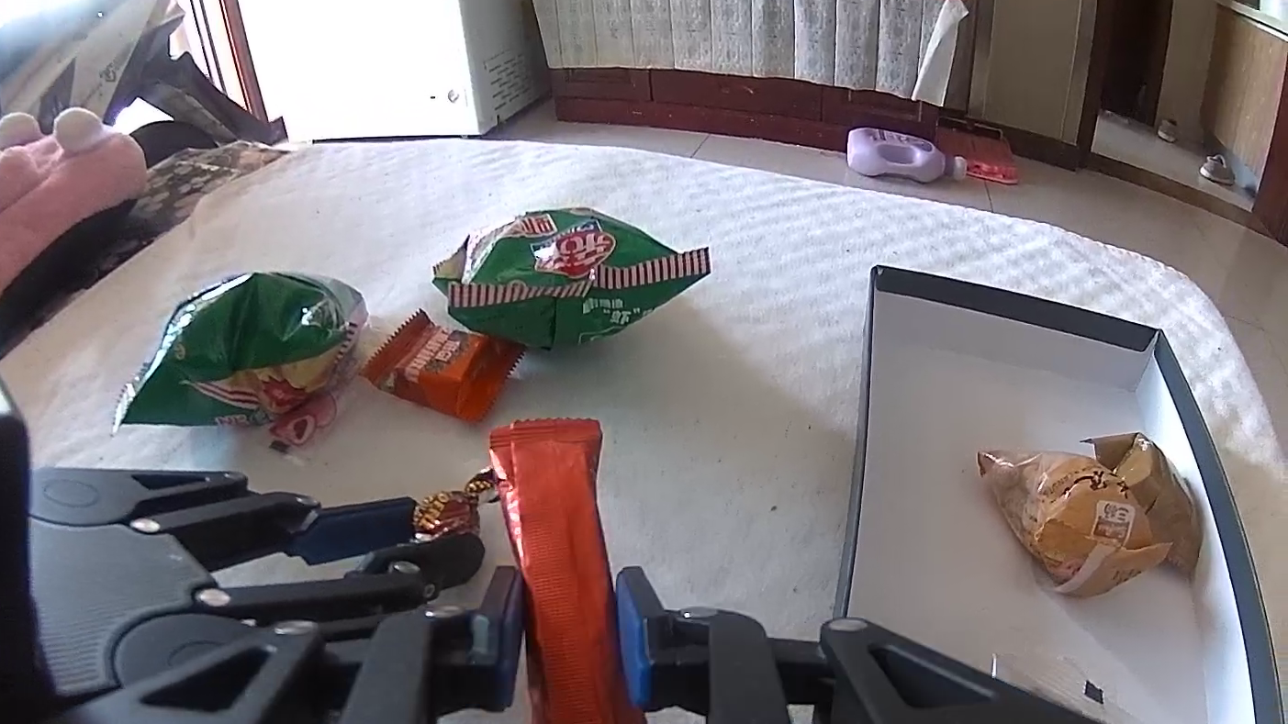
Input: If something were placed exactly halfway between the pink plush toy at (x=86, y=169) and the candy at (x=555, y=276), would it appear to the left of the pink plush toy at (x=86, y=169)?
Output: No
Input: To help someone find the long red-orange stick packet at (x=545, y=462), should I tell them to look left of the pink plush toy at (x=86, y=169) in the image?
Output: No
Input: Shifting the tan snack at (x=1066, y=508) which way, left or right in the camera view, would widen the horizontal gap between it and the long red-orange stick packet at (x=545, y=462)?
Output: Right
Input: Comparing closeness to the camera, which of these claims is a mistake: the tan snack at (x=1066, y=508) is nearer or the candy at (x=555, y=276) is nearer?
Output: The candy is nearer
Input: A horizontal scan of the image sees the tan snack at (x=1066, y=508) before the candy at (x=555, y=276). At which edge, left or right, does the scan finish?
Output: Left
Input: When handing tools across in bottom-to-top image order, which of the candy at (x=555, y=276) or the long red-orange stick packet at (x=545, y=462) passes over first?
Output: The long red-orange stick packet
